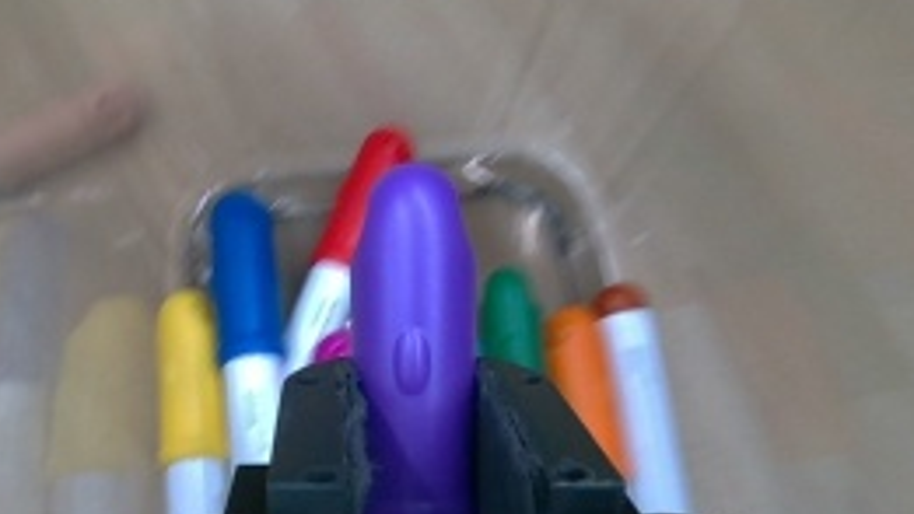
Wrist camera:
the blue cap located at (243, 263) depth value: 7.4 inches
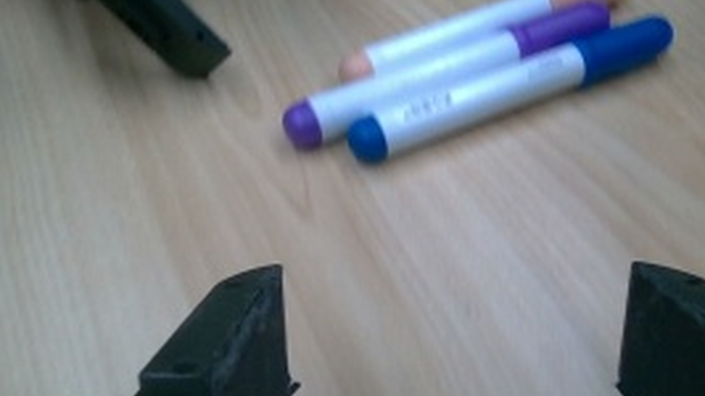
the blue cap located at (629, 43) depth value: 8.4 inches
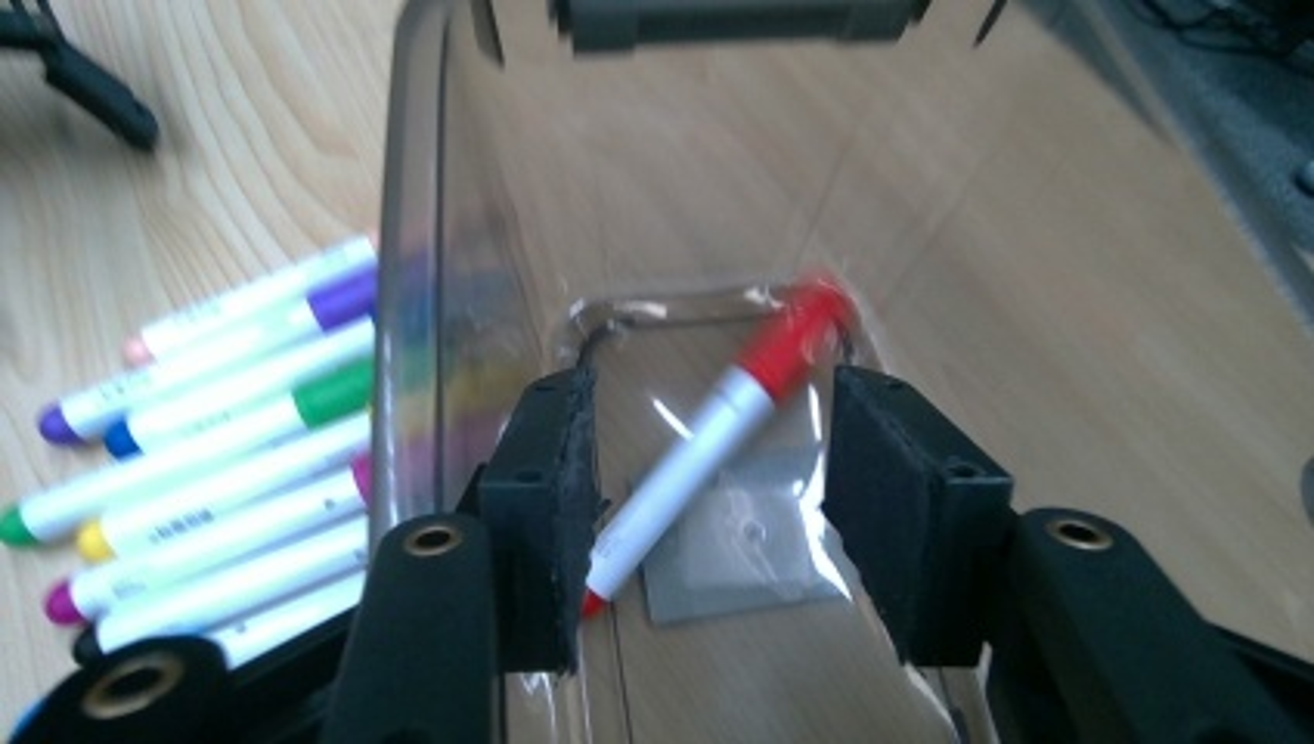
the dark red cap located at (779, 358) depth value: 9.8 inches
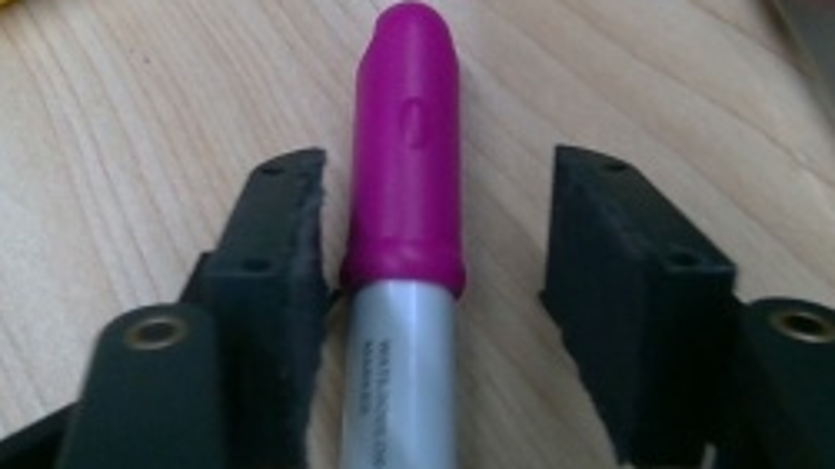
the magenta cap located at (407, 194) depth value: 3.4 inches
